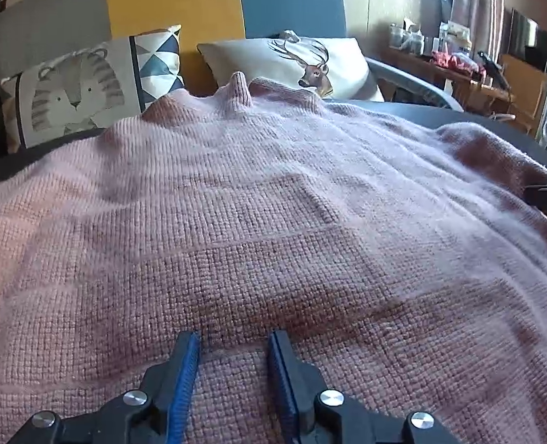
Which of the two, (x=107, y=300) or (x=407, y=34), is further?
(x=407, y=34)

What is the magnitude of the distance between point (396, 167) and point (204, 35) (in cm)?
73.0

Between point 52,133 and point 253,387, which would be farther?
point 52,133

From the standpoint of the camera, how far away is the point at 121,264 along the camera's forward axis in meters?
0.149

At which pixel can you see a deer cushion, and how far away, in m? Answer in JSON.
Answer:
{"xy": [303, 60], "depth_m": 0.745}

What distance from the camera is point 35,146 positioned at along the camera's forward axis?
313mm

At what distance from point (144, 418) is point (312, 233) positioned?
0.431ft

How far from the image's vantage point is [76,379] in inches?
3.93

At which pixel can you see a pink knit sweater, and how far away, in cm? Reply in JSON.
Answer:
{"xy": [239, 220], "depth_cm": 18.0}

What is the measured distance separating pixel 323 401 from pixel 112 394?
0.279 feet

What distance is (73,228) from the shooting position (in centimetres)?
17.5

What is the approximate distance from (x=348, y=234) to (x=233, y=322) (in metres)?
0.086

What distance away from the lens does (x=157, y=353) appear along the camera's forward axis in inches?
4.42

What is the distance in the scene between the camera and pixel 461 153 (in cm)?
31.1

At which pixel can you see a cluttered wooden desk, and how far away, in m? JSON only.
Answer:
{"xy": [448, 60], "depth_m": 0.951}

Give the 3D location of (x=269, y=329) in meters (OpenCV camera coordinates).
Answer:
(-0.001, 0.046, 0.126)

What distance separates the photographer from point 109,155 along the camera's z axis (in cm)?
25.6

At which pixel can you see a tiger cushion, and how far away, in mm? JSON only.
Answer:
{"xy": [79, 95], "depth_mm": 593}

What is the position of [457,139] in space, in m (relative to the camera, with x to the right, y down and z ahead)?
(0.230, -0.107, 0.324)

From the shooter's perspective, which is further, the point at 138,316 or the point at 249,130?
the point at 249,130

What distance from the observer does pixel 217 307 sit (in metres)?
0.131
